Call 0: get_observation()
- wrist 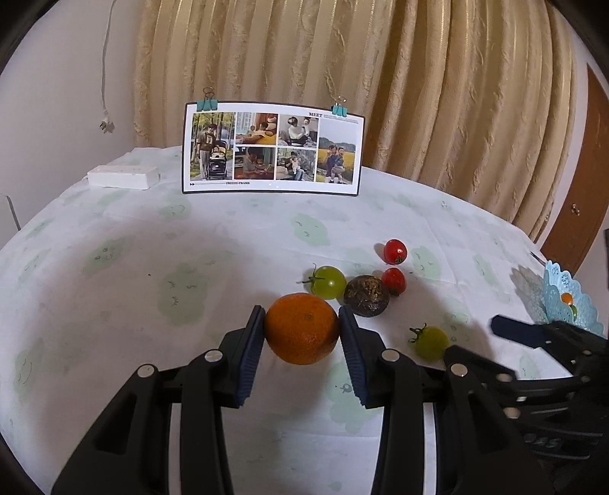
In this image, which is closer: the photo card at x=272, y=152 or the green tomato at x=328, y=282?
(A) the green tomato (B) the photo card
A
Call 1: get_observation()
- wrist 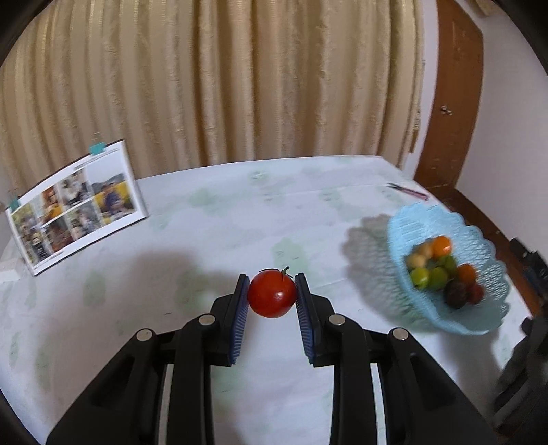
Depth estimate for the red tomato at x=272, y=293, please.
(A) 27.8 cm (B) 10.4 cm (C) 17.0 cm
B
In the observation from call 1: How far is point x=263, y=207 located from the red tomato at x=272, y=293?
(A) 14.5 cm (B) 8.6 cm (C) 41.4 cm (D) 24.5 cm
D
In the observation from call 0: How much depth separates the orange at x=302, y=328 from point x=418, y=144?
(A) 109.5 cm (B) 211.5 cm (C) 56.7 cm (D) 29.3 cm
C
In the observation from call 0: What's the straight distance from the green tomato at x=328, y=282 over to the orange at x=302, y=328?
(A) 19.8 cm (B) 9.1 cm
B
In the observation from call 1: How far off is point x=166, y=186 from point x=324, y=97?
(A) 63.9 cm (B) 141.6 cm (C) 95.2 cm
A
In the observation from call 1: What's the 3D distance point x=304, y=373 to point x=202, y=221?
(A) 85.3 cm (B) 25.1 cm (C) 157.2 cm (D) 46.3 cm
B
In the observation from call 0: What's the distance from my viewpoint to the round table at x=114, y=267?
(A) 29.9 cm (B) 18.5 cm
B
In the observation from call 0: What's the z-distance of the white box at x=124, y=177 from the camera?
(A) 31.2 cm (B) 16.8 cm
A
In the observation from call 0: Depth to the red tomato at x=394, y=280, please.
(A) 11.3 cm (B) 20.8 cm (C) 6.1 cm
B
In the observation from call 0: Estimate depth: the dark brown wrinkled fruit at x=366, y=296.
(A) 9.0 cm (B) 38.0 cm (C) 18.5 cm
C
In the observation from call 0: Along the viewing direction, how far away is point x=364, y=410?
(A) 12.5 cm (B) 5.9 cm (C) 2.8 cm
A
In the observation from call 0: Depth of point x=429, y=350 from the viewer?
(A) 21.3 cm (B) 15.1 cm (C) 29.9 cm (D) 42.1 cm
B
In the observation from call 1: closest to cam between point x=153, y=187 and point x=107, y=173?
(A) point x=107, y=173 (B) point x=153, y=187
A
